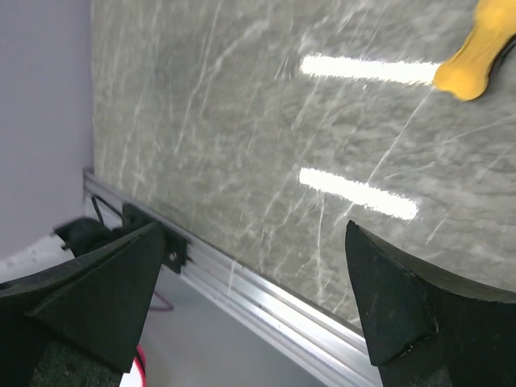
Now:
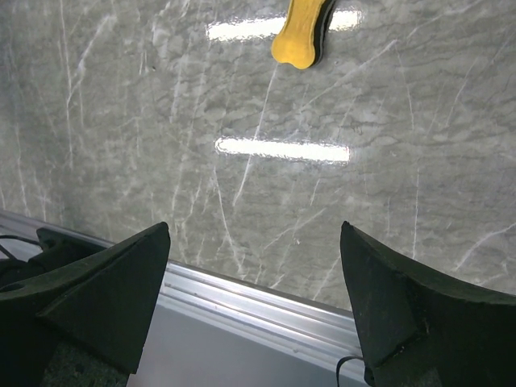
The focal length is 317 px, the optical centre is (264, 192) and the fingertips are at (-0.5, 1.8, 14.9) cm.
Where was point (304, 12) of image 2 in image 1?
[484, 43]
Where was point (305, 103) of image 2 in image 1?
[451, 136]
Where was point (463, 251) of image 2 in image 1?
out of view
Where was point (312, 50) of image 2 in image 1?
[484, 82]
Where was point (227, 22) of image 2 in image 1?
[385, 42]
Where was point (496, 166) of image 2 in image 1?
out of view
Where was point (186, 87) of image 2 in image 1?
[320, 98]
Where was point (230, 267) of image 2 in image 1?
[310, 288]
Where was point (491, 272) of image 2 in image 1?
out of view
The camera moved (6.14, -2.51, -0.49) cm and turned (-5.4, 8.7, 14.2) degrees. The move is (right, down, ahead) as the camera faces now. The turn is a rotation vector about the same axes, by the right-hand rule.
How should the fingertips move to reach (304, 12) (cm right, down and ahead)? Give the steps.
In image 1: (484, 43)
Lens distortion: small
With the camera's turn undone = (484, 43) rotated by (5.4, -8.7, -14.2) degrees = (385, -25)
Shift in x = 385 - 304 = 81 px
Pixels from centre = 385 - 264 = 121 px
Depth = (focal length * move right - pixels from centre * move ahead) / shift = (317 * 6.14 - 121 * (-0.49)) / 81 = (1946.38 - (-59.29)) / 81 = 2005.67 / 81 = 24.8 cm
Right of the camera = (x - centre x) * depth / focal length = (304 - 264) * 24.8 / 317 = 3.1 cm
Down from the camera = (y - centre y) * depth / focal length = (12 - 192) * 24.8 / 317 = -14.1 cm
Offset = (right, down, depth) - fingertips = (3.1, -14.1, 24.8) - (-0.5, 1.8, 14.9) = (3.6, -15.9, 9.9) cm
Between the fingers? no
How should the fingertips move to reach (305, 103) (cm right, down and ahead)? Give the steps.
In image 1: (451, 136)
Lens distortion: small
With the camera's turn undone = (451, 136) rotated by (5.4, -8.7, -14.2) degrees = (374, 73)
Shift in x = 374 - 305 = 69 px
Pixels from centre = 374 - 264 = 110 px
Depth = (focal length * move right - pixels from centre * move ahead) / shift = (317 * 6.14 - 110 * (-0.49)) / 69 = (1946.38 - (-53.9)) / 69 = 2000.28 / 69 = 29.0 cm
Right of the camera = (x - centre x) * depth / focal length = (305 - 264) * 29.0 / 317 = 3.8 cm
Down from the camera = (y - centre y) * depth / focal length = (103 - 192) * 29.0 / 317 = -8.1 cm
Offset = (right, down, depth) - fingertips = (3.8, -8.1, 29.0) - (-0.5, 1.8, 14.9) = (4.3, -9.9, 14.1) cm
Between the fingers? no
